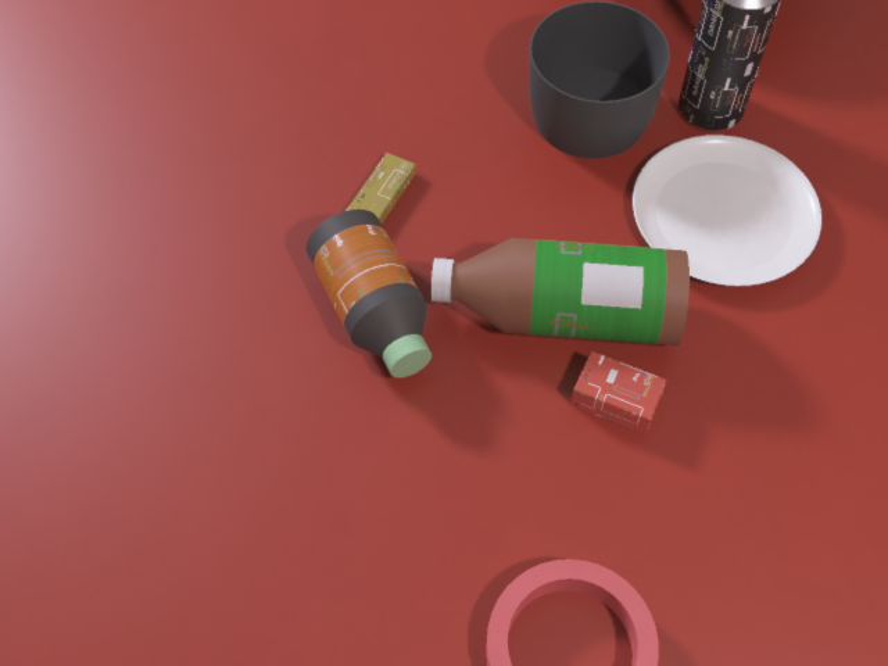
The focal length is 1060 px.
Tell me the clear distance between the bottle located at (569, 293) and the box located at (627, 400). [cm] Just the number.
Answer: 1.0
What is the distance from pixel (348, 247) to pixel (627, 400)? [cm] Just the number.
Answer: 21.3
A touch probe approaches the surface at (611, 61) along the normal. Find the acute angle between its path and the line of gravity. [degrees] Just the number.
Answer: 80
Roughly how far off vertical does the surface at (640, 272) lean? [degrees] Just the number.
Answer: 84
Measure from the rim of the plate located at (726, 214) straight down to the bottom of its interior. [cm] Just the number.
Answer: 1.0
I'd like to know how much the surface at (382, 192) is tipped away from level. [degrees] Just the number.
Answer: 0
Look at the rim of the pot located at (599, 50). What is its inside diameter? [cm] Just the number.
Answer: 10.1
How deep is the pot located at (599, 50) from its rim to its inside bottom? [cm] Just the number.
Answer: 6.4
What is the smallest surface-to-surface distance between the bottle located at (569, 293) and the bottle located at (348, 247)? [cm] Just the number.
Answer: 0.5
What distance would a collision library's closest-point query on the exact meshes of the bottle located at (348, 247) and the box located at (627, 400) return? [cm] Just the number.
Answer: 9.7
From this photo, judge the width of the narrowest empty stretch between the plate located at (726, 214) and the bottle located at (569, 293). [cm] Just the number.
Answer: 0.9
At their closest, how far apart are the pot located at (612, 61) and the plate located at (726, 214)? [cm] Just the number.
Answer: 2.1
